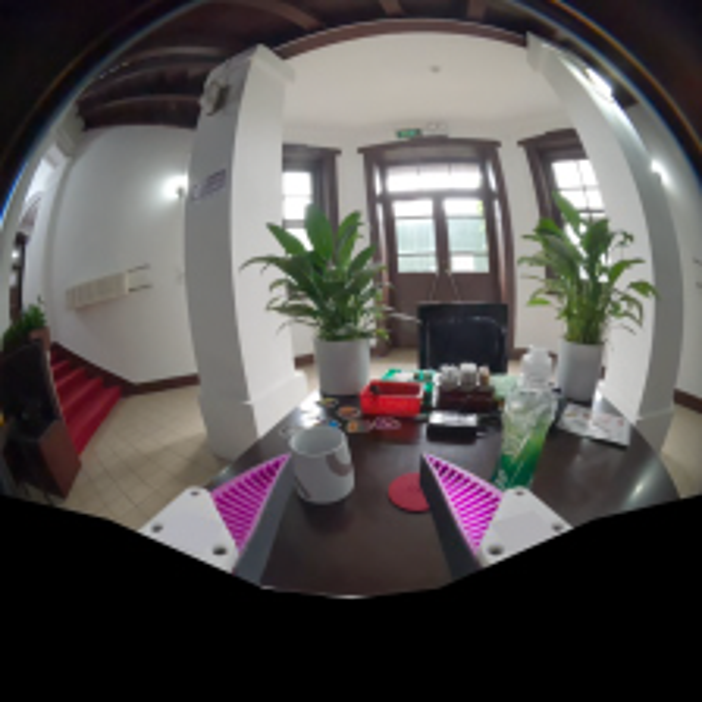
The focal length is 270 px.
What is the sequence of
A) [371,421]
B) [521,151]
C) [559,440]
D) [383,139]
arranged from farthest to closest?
1. [383,139]
2. [521,151]
3. [371,421]
4. [559,440]

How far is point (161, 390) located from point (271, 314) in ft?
8.136

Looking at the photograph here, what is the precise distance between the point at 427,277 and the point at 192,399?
336.8 centimetres

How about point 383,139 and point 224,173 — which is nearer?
point 224,173

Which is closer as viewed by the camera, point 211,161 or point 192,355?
point 211,161

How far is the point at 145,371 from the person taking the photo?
2720 millimetres

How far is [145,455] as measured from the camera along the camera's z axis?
150.6 cm

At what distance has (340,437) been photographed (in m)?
0.402

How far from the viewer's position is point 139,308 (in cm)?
251.5

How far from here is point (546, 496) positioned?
28.8cm

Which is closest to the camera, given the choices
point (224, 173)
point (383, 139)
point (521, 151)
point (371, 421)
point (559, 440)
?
point (559, 440)

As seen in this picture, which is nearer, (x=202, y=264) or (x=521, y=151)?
(x=202, y=264)

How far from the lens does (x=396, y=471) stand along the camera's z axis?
0.426m

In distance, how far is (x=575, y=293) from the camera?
0.548 meters

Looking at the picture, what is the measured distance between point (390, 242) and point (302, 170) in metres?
1.769

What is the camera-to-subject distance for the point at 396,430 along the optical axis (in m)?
0.561

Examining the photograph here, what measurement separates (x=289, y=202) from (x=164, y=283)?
212.2 cm

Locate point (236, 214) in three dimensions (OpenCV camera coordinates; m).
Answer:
(-0.598, -0.694, 1.195)

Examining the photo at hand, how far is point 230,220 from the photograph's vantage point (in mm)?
1167

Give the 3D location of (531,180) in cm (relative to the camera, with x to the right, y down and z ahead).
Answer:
(231.5, -219.6, 241.7)

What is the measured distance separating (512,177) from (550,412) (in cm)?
372.8

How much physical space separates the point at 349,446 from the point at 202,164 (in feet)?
5.489

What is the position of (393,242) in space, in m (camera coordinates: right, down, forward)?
(0.573, -1.506, 3.643)
